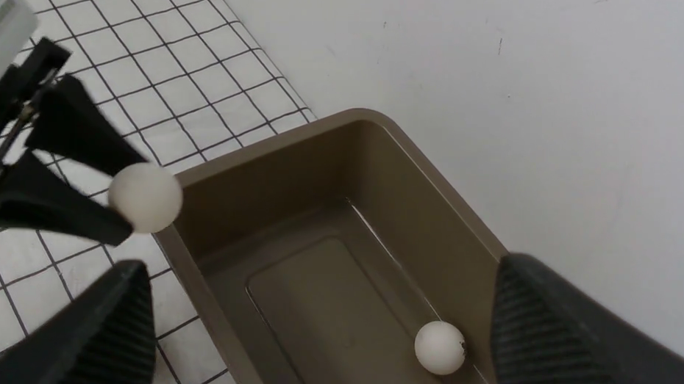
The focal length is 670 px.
### Set the gripper width for the ball at <143, 195>: how wide is it?
~4.0 centimetres.

### Looking at this photo, what's the depth of the ball at <143, 195>?
~36.1 centimetres.

